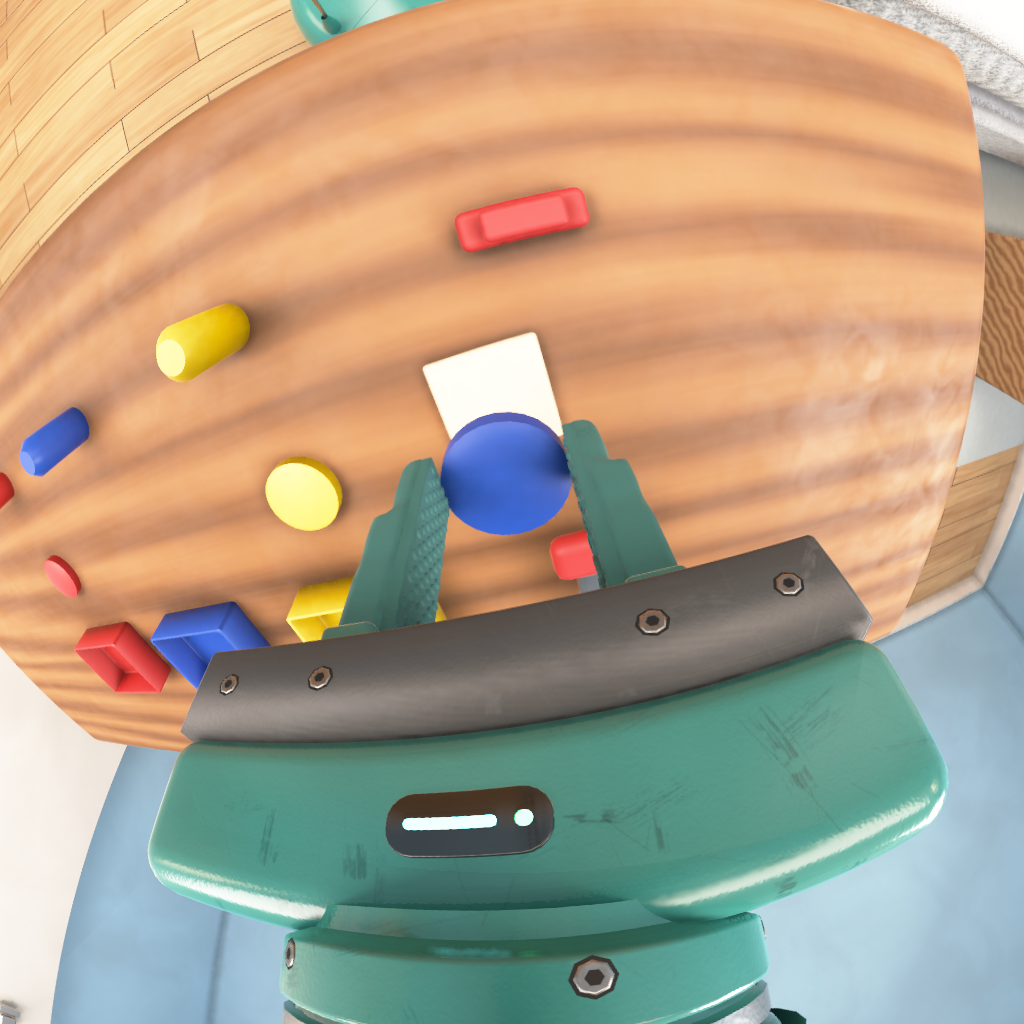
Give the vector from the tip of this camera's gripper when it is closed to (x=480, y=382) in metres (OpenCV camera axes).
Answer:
(-0.012, -0.045, 0.057)

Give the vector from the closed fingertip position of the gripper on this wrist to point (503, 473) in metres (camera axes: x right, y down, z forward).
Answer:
(0.000, 0.003, -0.004)

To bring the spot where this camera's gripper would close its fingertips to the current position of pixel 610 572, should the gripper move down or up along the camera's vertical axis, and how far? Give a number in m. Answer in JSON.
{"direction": "down", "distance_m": 0.027}

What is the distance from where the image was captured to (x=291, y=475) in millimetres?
224

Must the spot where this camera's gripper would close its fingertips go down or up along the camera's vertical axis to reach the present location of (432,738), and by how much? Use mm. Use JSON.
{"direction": "down", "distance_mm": 44}

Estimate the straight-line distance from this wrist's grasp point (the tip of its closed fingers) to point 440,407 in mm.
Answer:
78

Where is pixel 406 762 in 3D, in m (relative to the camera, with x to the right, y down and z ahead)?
(-0.013, 0.030, 0.049)

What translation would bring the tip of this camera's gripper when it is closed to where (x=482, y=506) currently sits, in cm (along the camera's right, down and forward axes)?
(-0.7, 1.4, 0.3)

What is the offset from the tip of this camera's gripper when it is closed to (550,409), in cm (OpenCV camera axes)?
(2.2, -3.4, 6.6)

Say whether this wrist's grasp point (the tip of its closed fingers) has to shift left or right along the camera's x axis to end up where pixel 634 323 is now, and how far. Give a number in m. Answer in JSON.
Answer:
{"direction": "right", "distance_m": 0.060}

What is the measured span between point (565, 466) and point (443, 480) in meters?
0.04

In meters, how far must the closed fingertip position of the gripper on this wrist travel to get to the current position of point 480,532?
0.12

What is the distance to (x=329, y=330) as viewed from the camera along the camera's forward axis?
19.3 cm

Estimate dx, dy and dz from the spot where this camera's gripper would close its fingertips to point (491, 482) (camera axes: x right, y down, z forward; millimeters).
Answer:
(-4, 6, -2)

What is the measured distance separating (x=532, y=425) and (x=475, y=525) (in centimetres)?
4.2

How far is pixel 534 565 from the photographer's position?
0.913 ft

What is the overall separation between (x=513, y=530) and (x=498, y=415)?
4.2 centimetres

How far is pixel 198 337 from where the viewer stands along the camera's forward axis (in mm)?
147

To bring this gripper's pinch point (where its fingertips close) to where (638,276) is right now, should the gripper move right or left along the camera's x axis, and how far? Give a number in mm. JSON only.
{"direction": "right", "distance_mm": 61}

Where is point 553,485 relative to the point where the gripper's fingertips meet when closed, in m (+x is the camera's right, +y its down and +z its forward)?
(0.017, 0.007, 0.000)
